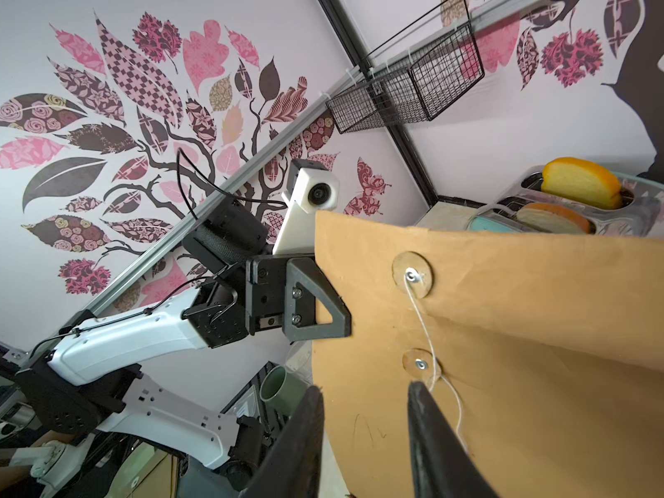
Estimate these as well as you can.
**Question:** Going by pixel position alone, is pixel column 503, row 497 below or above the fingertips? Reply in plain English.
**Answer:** Pixel column 503, row 497 appears below the fingertips in the photo.

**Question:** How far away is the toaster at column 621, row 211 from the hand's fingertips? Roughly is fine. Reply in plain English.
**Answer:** About 408 millimeters from the toaster at column 621, row 211.

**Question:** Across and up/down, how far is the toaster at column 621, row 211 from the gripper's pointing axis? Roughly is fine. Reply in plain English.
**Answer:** It's 313 millimeters to the right and 35 millimeters down.

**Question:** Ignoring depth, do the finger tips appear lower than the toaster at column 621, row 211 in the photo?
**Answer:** Yes.

